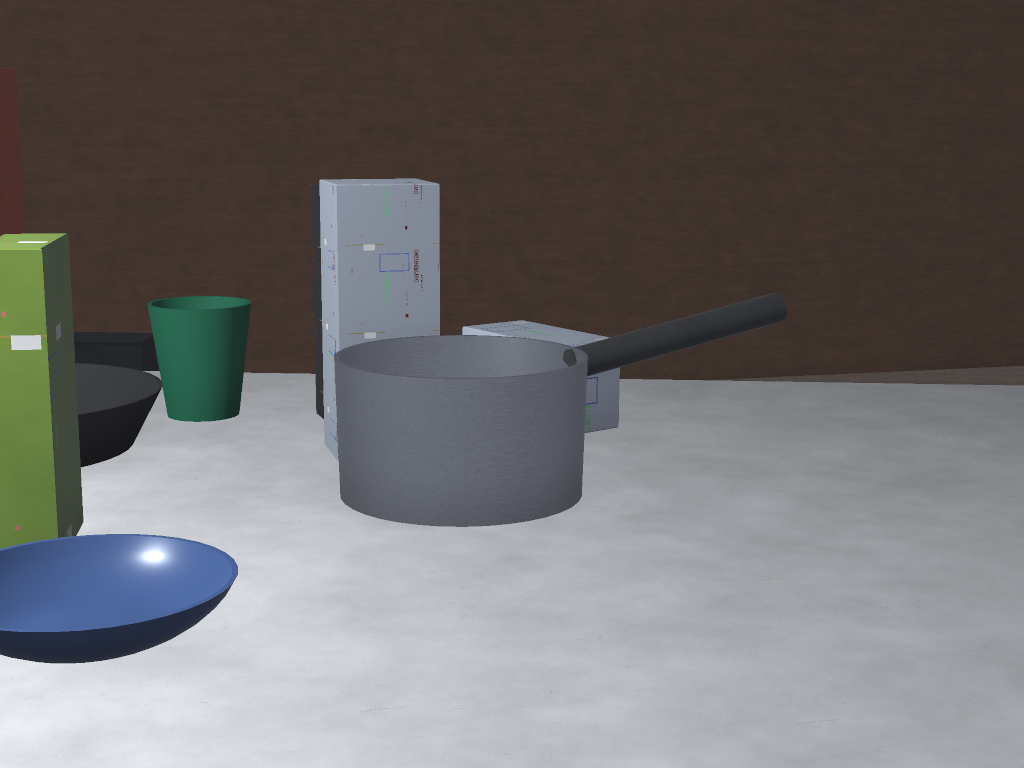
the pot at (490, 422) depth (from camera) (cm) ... 89.4
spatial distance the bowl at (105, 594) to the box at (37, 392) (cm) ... 12.3
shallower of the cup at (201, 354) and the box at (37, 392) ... box
